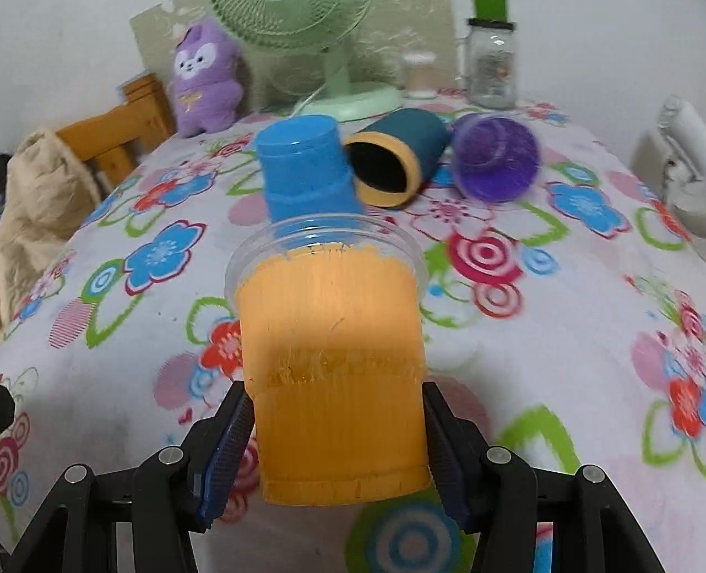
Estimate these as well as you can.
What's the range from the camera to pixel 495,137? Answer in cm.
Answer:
23.5
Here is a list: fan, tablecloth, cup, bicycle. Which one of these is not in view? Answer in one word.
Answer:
Bicycle
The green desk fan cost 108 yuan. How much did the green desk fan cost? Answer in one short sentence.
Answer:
The green desk fan cost 108 yuan.
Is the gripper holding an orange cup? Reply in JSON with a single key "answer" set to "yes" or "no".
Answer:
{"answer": "yes"}
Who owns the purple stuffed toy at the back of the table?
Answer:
Can't tell from the photo.
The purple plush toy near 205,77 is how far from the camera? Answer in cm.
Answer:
44.6
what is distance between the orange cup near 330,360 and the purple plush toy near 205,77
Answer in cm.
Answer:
56.8
